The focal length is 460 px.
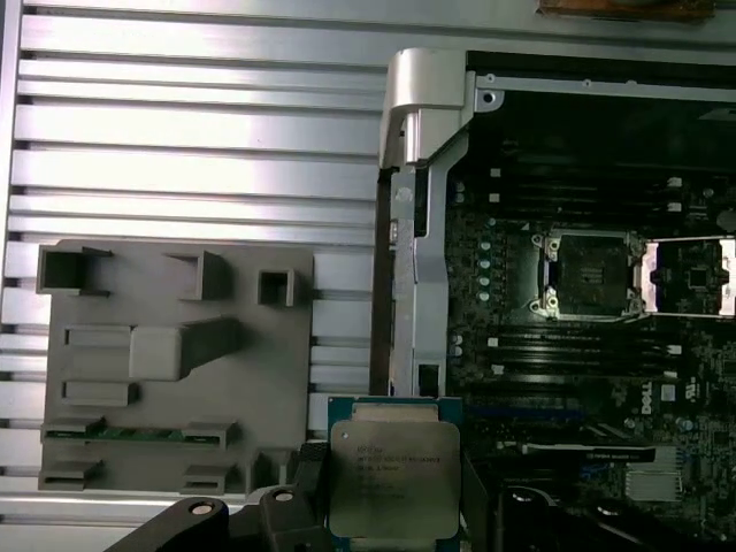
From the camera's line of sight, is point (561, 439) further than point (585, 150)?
No

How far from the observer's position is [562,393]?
37.3 cm

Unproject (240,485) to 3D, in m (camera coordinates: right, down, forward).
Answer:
(-0.103, 0.169, 0.374)

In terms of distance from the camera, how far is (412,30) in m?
0.404

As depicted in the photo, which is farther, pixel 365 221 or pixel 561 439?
pixel 365 221

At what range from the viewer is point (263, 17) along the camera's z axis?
402 millimetres

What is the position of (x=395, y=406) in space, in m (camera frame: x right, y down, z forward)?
(0.010, 0.043, 0.155)

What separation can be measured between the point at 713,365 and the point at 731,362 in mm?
16

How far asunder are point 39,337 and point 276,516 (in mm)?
390

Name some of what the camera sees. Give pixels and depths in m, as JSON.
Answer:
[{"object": "grey fixture", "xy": [171, 357], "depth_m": 0.245}, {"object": "black-framed motherboard socket", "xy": [588, 274], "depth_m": 0.375}, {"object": "cpu", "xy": [395, 477], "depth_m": 0.148}]

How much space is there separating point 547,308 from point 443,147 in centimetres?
19.8

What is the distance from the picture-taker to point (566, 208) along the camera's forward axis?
1.236 feet

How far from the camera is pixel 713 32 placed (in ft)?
1.347

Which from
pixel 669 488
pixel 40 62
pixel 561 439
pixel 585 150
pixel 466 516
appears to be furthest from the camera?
pixel 40 62

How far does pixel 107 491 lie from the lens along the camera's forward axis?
1.251 ft

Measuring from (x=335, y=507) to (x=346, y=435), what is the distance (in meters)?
0.024

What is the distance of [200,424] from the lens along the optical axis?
0.375 metres

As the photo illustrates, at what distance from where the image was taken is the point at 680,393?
0.375 metres
